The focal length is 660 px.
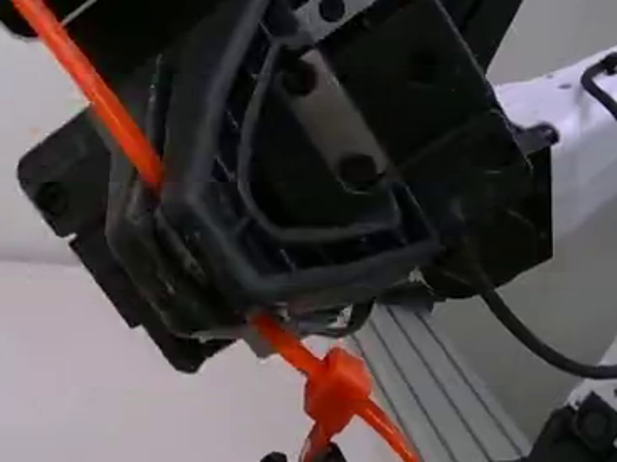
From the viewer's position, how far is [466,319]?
1033mm

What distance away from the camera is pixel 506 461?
62.3 centimetres

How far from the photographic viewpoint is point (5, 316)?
76.0cm

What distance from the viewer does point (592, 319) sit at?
1.15 metres

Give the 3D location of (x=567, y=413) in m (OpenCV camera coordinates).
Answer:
(0.184, 0.130, 0.467)

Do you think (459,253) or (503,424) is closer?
(459,253)

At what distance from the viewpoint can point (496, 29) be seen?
0.24 meters

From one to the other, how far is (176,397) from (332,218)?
1.994 feet

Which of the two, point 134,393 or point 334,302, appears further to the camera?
point 134,393

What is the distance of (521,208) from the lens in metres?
0.26

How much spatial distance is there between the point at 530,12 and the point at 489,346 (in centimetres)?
51.6

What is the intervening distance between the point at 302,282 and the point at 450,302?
91.7cm

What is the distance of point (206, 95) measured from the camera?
93 millimetres

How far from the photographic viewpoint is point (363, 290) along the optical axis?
11.8 centimetres

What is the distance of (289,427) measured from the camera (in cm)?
68.5

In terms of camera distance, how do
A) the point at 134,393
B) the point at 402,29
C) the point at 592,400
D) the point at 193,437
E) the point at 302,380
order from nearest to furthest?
the point at 402,29
the point at 592,400
the point at 193,437
the point at 134,393
the point at 302,380

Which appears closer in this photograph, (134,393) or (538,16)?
(134,393)

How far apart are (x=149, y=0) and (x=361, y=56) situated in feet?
0.17

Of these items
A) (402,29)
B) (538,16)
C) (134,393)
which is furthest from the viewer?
(538,16)

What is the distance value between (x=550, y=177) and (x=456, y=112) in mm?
136

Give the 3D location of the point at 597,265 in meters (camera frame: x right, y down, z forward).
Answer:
(0.482, 0.058, 1.101)

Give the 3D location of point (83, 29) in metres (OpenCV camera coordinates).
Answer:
(-0.054, -0.048, 0.156)

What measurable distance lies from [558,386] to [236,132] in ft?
3.87
